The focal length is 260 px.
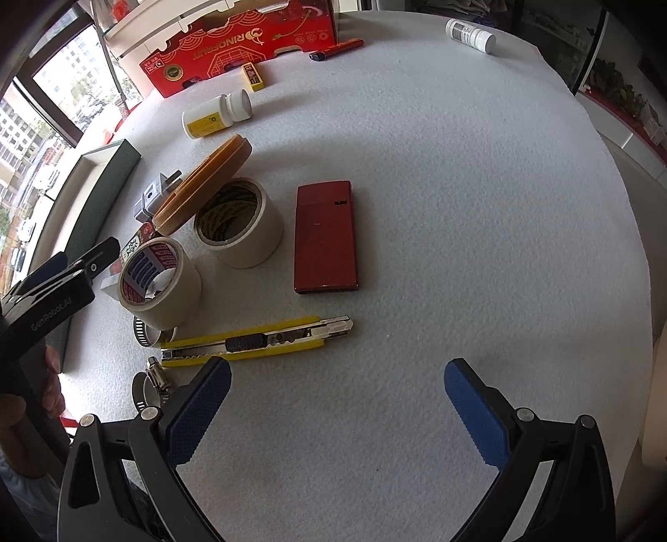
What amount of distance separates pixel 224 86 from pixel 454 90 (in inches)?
10.82

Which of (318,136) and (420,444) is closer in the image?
(420,444)

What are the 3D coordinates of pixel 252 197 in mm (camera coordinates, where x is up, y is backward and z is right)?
(55, -149, -53)

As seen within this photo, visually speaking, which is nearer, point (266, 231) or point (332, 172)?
point (266, 231)

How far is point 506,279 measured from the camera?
0.423 feet

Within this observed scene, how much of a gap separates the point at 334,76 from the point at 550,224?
0.243 metres

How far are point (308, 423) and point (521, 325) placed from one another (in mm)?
132

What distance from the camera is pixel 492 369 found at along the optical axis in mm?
117

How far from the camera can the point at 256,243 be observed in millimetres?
134

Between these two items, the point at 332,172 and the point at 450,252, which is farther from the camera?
the point at 332,172

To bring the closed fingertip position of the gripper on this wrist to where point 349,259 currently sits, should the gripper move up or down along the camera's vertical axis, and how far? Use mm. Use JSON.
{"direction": "up", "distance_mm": 50}

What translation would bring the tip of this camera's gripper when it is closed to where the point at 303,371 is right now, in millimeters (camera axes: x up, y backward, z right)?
(-9, -2, -19)

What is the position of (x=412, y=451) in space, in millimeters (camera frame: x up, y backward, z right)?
(-88, -111, 40)

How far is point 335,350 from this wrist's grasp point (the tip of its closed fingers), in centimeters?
0.4

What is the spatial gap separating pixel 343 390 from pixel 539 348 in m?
0.119

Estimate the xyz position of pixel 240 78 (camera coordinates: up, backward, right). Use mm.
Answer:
(268, -234, -124)

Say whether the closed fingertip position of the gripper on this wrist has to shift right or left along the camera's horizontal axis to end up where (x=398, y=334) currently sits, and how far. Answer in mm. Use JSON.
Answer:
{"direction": "right", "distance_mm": 31}

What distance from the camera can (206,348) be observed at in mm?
137

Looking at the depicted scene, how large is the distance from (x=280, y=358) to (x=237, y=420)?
0.048 meters

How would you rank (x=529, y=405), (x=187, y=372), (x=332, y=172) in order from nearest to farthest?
1. (x=529, y=405)
2. (x=187, y=372)
3. (x=332, y=172)

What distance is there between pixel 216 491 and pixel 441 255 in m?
0.208

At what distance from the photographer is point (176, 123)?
0.738 ft

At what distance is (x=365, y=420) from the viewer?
120mm

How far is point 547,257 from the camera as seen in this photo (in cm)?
12.8

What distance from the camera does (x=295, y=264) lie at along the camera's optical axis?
0.138 meters

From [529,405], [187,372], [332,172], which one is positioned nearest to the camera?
[529,405]

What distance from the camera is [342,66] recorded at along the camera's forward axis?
20.8cm
